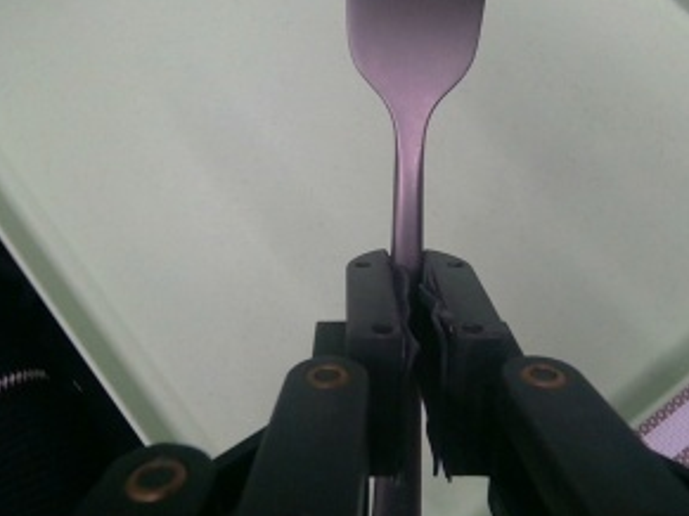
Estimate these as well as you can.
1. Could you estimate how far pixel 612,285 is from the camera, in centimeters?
18.3 cm or so.
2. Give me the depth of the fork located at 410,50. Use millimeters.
92 mm, roughly.
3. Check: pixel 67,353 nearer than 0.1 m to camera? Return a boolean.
false
